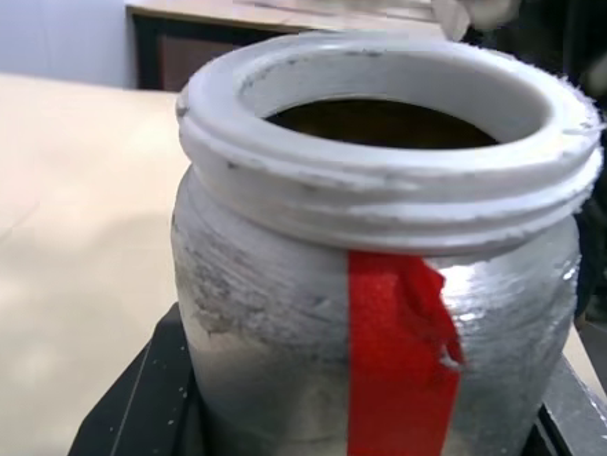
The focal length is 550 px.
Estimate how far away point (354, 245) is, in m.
0.051
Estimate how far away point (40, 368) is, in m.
0.267
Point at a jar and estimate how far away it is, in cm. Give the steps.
Position in the image: (373, 408)
Endpoints: (182, 317), (570, 317)
Size in pixels = 570 - 182 = 388 px
True size ≈ 4.2 cm
Depth = focal length * true size / size in pixels = 550 * 4.2 / 388 = 6.0 cm
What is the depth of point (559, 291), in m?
0.057
